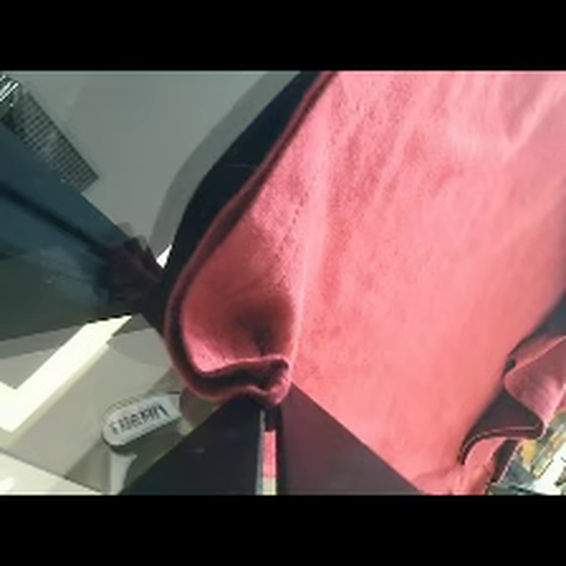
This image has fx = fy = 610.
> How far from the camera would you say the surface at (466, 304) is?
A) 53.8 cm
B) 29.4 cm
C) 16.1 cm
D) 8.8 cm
B
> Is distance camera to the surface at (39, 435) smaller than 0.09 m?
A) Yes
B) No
B
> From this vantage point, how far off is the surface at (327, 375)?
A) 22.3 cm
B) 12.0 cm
A
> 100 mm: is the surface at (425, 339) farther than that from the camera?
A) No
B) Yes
B
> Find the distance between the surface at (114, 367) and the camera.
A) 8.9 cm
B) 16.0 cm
B
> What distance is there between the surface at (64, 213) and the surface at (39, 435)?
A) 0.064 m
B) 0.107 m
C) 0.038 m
A
